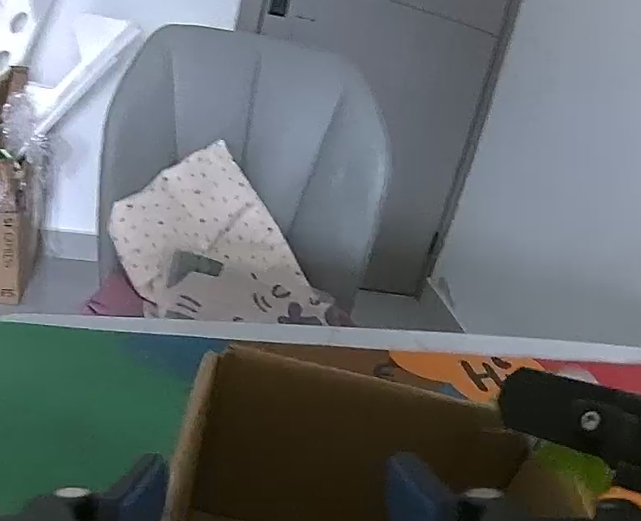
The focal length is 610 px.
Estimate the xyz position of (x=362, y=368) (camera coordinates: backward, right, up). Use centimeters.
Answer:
(-45.1, 3.2, -8.1)

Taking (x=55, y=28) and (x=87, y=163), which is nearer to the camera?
(x=55, y=28)

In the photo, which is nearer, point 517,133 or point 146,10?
point 146,10

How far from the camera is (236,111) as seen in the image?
99.2 cm

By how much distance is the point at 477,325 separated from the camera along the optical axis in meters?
1.904

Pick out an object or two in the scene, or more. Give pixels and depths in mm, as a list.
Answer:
- green mat [25,413]: 314 mm
- grey chair [246,143]: 1009 mm
- cushion [203,232]: 933 mm
- shut door [390,5]: 1771 mm

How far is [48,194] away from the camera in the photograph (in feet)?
5.577

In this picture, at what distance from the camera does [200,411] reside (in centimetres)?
21.6

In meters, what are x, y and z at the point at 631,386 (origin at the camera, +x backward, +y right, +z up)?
(-0.538, 0.312, -0.117)

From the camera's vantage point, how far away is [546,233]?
1.638m

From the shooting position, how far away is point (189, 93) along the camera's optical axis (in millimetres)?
949

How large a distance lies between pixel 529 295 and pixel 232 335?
1.400 m

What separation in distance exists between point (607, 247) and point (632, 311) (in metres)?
0.187

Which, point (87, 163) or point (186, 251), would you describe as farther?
point (87, 163)

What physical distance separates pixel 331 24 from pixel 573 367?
148.6cm

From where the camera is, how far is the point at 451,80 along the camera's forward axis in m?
1.927

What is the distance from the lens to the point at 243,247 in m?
0.961

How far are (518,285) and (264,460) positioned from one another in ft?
5.194
